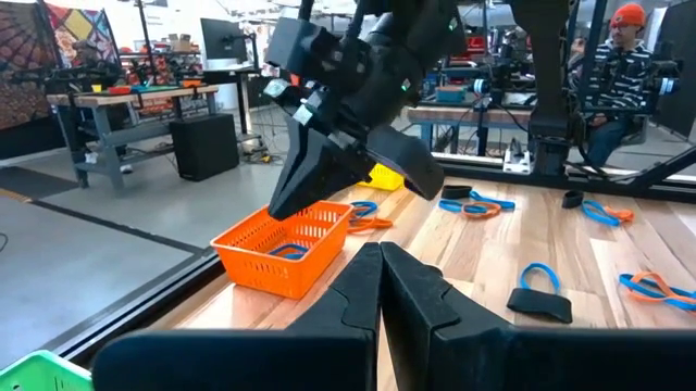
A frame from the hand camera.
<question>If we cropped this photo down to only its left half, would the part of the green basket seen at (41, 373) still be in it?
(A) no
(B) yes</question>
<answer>B</answer>
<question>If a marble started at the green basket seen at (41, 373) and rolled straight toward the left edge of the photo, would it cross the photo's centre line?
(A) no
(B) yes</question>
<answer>A</answer>
